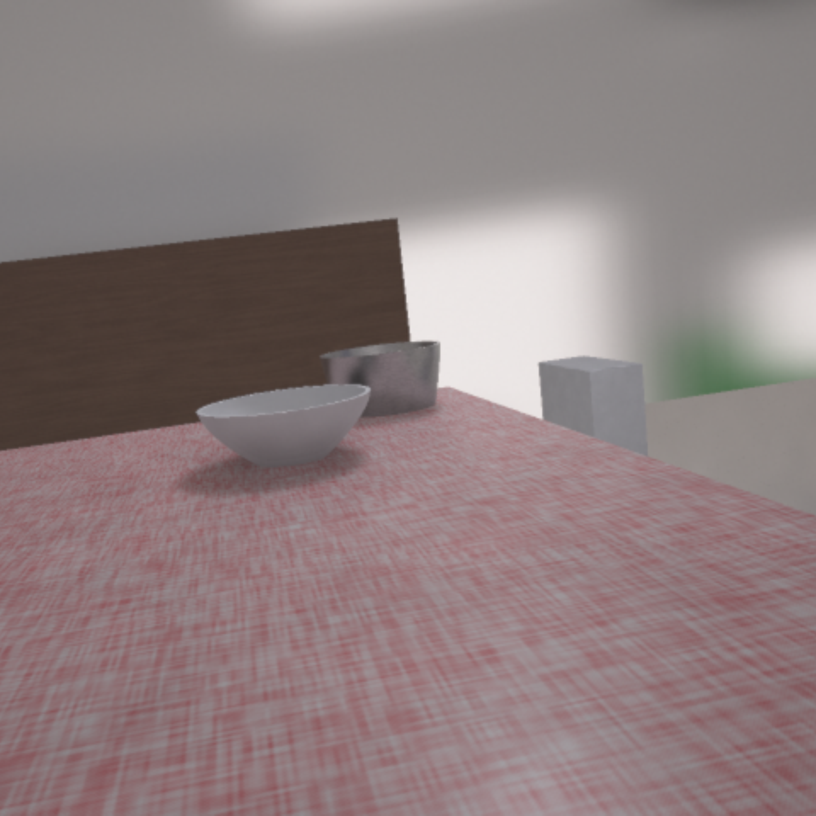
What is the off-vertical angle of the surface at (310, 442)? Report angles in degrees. 44
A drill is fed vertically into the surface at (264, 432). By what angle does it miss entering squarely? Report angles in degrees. 56
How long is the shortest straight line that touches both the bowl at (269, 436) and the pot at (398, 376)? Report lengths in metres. 0.09
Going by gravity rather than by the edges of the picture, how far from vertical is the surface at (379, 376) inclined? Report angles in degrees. 10
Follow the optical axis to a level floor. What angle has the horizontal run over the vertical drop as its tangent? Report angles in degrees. 81
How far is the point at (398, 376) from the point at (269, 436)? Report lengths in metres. 0.24
